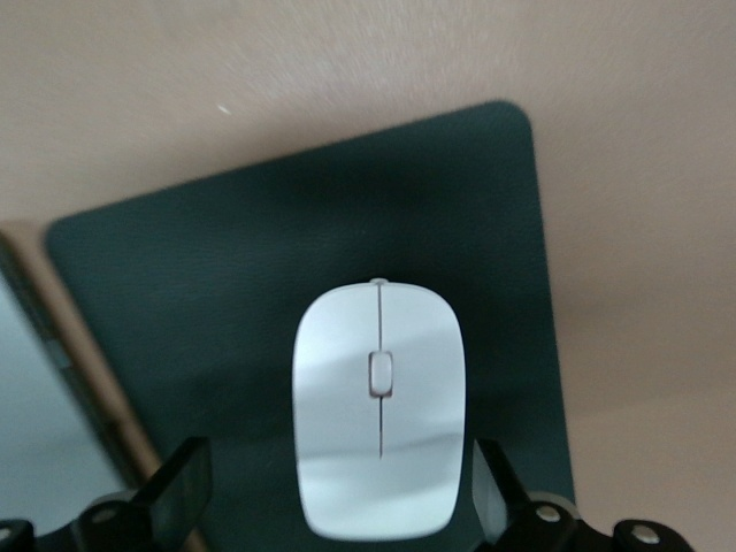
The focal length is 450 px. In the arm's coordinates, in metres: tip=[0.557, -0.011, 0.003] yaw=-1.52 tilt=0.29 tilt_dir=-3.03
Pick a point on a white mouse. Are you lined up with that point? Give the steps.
White mouse: pixel (378, 408)
Where the gripper would land: (343, 449)
Gap right in the picture ≈ 0.013 m
Gap up in the picture ≈ 0.023 m
Picture right, in the arm's axes = (cos(yaw), sin(yaw)) = (cos(-1.52), sin(-1.52)) = (0.051, -0.999)
Picture up, in the arm's axes = (-sin(yaw), cos(yaw)) = (0.999, 0.051)
Move = gap right × picture right + gap up × picture up = 0.013 × (0.051, -0.999) + 0.023 × (0.999, 0.051) = (0.024, -0.012) m
Target = tip + move = (0.557, -0.011) + (0.024, -0.012) = (0.581, -0.023) m
Length of the move = √(0.024² + (-0.012)²) = 0.027 m
Lined up (within 0.02 m)? 0.027 ≥ 0.02, so no
